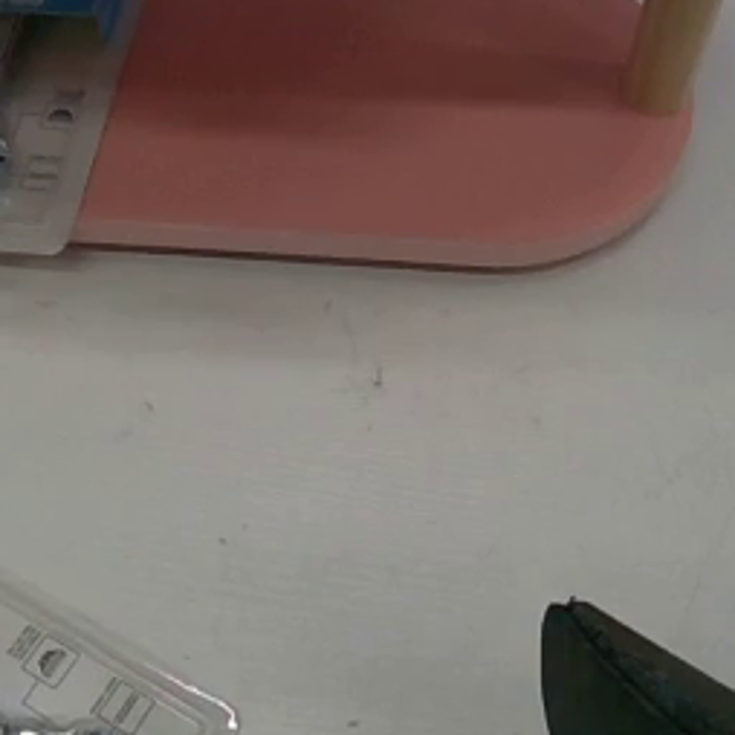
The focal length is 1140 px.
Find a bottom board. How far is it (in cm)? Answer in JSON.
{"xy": [360, 105], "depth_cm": 50.8}
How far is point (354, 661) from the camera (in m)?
0.424
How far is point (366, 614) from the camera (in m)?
0.433
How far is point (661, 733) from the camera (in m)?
0.102
